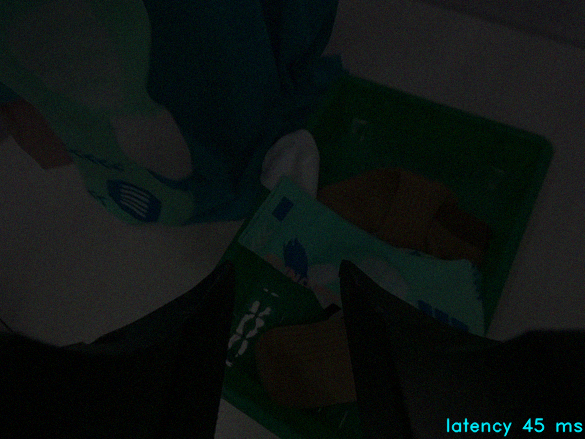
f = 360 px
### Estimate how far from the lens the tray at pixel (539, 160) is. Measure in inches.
~13.8in

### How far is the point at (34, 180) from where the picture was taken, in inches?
~20.1in

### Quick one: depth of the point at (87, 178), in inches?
~10.2in

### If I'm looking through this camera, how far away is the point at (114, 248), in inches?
~17.7in

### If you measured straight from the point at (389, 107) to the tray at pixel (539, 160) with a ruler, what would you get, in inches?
~6.6in

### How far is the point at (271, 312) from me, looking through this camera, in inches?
~15.3in

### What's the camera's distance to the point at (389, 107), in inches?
~16.7in

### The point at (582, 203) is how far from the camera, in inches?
~15.4in

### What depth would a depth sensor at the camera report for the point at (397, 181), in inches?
~15.6in

